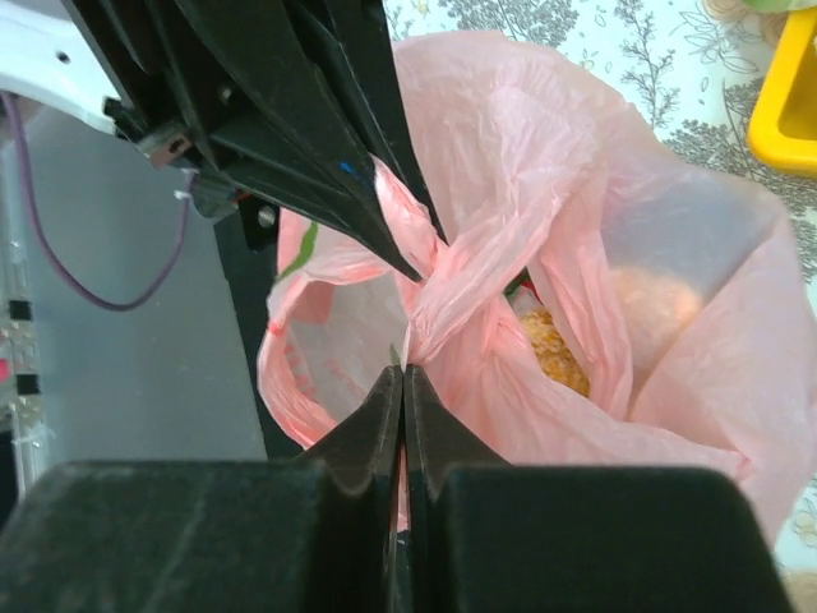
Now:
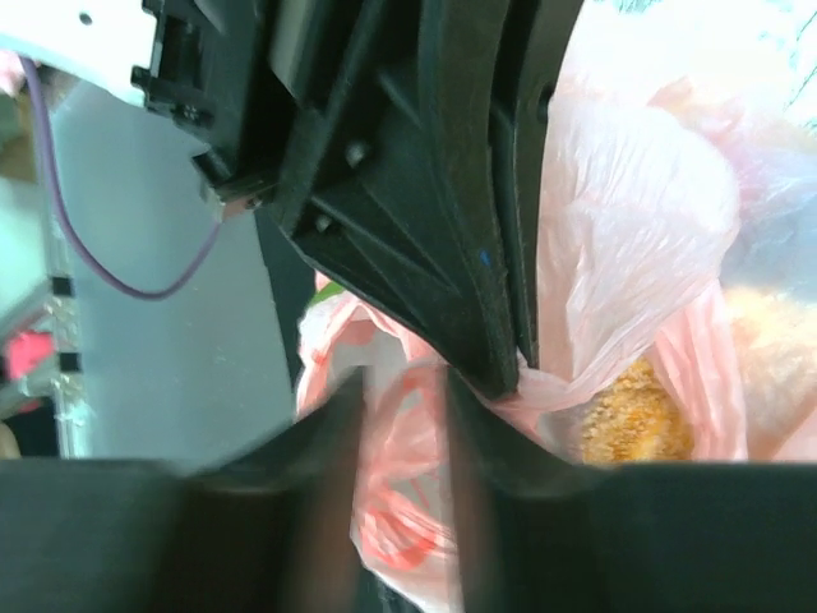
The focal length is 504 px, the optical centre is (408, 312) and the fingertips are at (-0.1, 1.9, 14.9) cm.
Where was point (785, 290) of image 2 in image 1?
[650, 258]
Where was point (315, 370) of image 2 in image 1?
[274, 341]
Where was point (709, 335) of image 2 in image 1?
[599, 290]
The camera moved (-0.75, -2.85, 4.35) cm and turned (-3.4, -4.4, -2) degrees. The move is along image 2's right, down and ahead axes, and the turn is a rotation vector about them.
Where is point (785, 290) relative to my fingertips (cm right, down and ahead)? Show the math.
Match in image 1: (650, 258)
Lens distortion: small
Corrected for the turn = (650, 258) rotated by (3.4, 4.4, 2) degrees = (704, 234)
Parallax in x = 704 - 785 = -81 px
Pixels from centre = 704 - 408 = 296 px
Depth = (focal length * move right - pixels from centre * move ahead) / parallax = (504 * (-0.75) - 296 * 4.35) / (-81) = (-378 - 1287.6) / (-81) = -1665.6 / (-81) = 20.6 cm
Right of the camera ≈ 15.7 cm
Down from the camera ≈ -0.9 cm
From the fingertips = (right, down, depth) - fingertips = (15.7, -0.9, 20.6) - (-0.1, 1.9, 14.9) = (15.8, -2.8, 5.7) cm
If I closed now, would that point be between the fingertips? no
